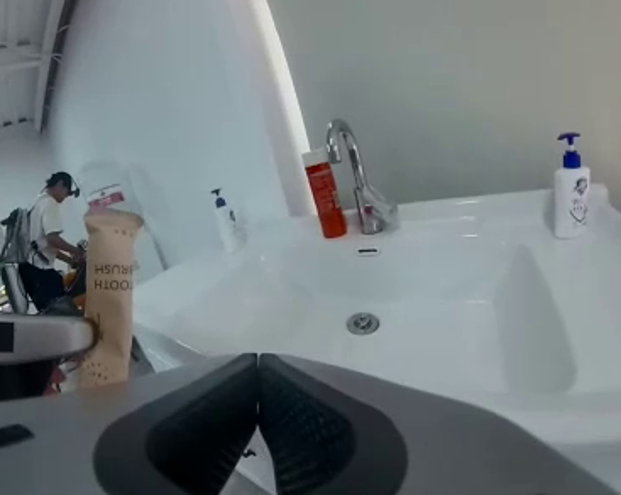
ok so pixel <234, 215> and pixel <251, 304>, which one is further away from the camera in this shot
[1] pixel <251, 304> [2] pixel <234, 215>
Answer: [2] pixel <234, 215>
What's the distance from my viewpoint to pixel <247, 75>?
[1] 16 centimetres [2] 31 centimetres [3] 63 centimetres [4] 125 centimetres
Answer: [3] 63 centimetres
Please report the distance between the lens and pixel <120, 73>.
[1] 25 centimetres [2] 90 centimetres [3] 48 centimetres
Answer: [2] 90 centimetres
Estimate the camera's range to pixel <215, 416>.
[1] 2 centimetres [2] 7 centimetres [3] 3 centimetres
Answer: [2] 7 centimetres
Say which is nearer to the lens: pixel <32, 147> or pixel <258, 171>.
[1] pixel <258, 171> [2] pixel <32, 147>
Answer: [1] pixel <258, 171>
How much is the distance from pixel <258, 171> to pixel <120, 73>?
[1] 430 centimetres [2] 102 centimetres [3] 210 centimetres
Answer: [2] 102 centimetres
